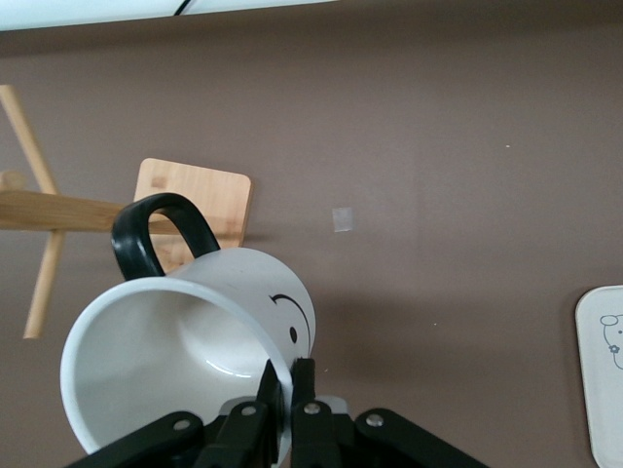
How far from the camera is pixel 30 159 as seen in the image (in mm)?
280

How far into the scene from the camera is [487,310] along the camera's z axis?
451 mm

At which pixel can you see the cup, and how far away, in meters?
(184, 357), 0.206 meters

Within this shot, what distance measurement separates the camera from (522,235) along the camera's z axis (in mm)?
446

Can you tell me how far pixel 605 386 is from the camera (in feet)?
1.404

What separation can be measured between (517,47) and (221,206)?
1.358 ft

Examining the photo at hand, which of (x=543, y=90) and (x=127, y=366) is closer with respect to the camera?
(x=127, y=366)

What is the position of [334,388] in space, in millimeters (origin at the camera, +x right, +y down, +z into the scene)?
(25, 190, 477)

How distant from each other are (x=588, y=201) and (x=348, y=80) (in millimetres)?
322

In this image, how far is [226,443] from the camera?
9.7 centimetres

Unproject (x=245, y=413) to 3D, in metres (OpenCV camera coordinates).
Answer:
(-0.021, 0.054, 0.116)

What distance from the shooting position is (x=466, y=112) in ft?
1.502

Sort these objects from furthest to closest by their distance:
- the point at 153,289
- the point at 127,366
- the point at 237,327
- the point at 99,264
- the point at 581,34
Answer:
the point at 99,264
the point at 581,34
the point at 237,327
the point at 127,366
the point at 153,289

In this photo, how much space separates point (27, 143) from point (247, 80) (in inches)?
11.51

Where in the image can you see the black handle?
[157, 235]

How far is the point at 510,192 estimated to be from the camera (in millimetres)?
449

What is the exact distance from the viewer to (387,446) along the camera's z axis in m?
0.098

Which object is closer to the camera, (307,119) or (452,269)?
(452,269)

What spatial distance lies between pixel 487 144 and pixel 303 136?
22.7cm
